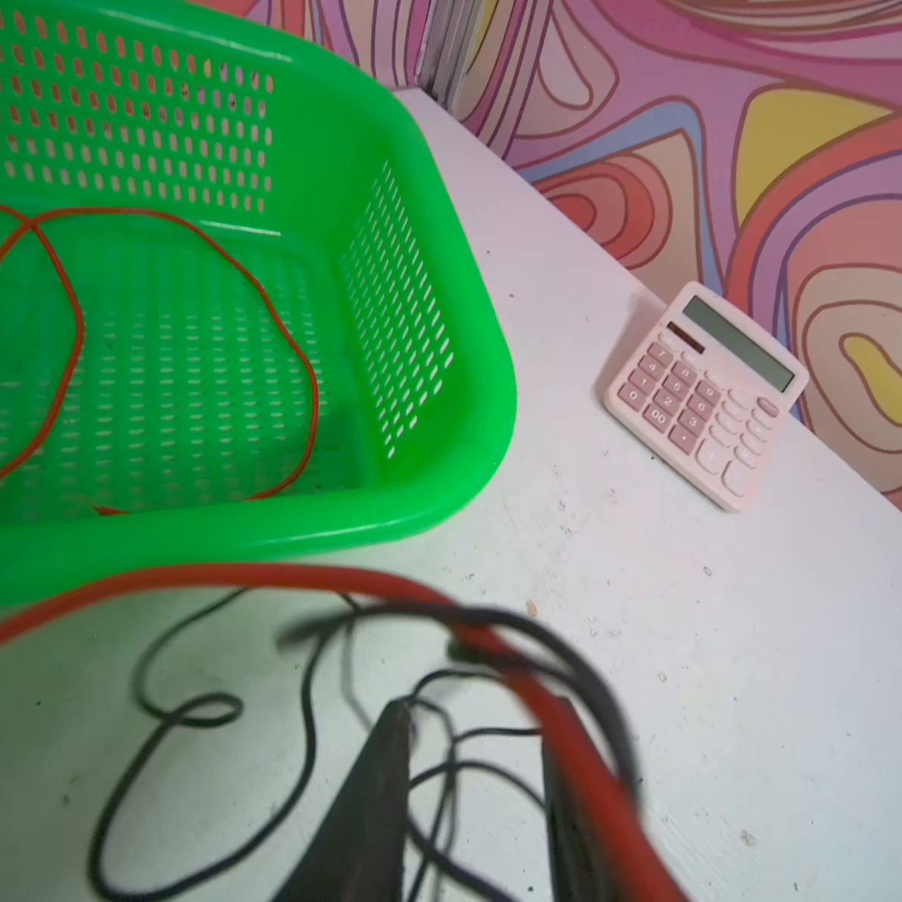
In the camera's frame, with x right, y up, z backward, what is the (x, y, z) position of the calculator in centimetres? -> (16.7, 3.7, -36.9)
